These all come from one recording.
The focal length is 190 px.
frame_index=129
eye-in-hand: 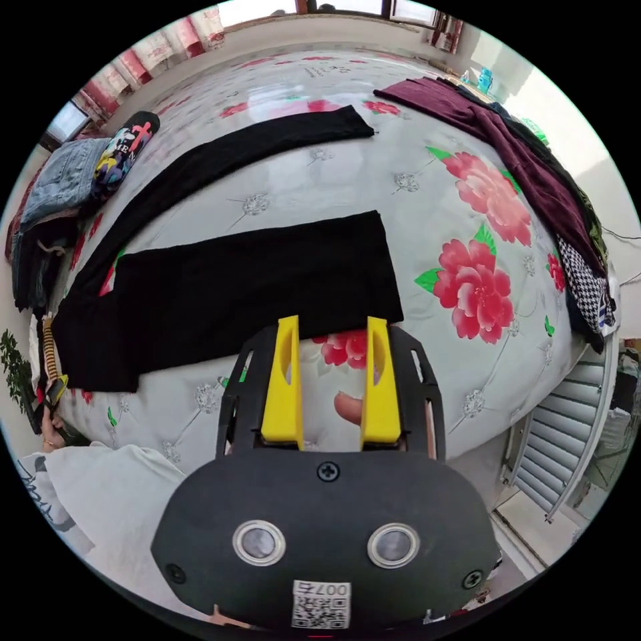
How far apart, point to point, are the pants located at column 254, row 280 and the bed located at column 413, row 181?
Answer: 0.291m
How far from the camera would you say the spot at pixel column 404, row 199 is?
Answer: 0.222m
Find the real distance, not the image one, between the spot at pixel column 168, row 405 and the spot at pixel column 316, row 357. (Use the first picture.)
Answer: 0.243m
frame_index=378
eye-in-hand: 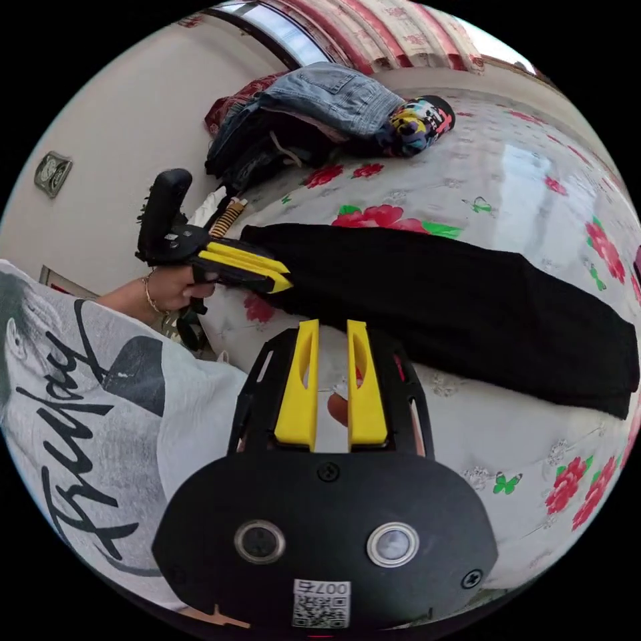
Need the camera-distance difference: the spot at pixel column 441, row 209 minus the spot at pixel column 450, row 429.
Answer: 0.108m
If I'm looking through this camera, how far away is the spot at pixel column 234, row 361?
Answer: 0.421m
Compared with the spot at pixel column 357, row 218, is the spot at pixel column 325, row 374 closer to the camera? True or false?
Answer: true
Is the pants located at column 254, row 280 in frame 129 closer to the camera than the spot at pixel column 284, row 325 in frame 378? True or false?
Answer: true
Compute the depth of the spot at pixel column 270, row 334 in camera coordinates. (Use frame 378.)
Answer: 0.391m
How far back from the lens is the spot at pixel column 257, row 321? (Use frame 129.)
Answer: 0.220m
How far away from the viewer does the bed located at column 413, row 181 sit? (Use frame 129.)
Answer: 0.225m
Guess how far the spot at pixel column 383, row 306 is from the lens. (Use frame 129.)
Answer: 0.214m
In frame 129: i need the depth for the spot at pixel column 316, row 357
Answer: 0.218m
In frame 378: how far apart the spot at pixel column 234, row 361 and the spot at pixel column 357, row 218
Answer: 0.445m
